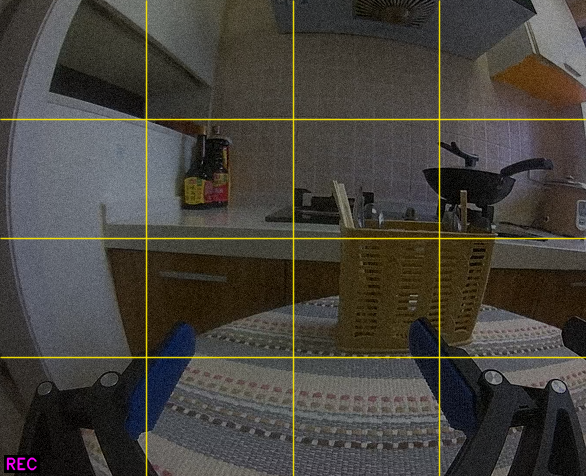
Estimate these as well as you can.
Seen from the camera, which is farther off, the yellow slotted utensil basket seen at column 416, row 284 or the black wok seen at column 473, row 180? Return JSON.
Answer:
{"result": "black wok"}
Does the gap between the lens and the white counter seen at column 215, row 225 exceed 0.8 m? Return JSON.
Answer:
{"result": false}
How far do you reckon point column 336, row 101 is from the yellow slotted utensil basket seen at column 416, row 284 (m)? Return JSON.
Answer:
{"result_m": 0.901}
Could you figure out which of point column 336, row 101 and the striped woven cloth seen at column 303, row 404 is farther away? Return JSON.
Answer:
{"result": "point column 336, row 101"}
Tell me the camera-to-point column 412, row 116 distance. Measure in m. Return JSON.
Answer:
{"result_m": 0.923}
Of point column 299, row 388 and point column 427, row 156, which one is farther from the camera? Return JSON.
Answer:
{"result": "point column 427, row 156"}
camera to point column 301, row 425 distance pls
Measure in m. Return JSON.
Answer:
{"result_m": 0.184}
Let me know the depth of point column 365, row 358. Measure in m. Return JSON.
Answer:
{"result_m": 0.273}
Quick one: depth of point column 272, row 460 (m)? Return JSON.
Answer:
{"result_m": 0.148}
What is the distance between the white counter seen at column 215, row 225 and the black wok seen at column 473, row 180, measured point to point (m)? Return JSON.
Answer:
{"result_m": 0.644}
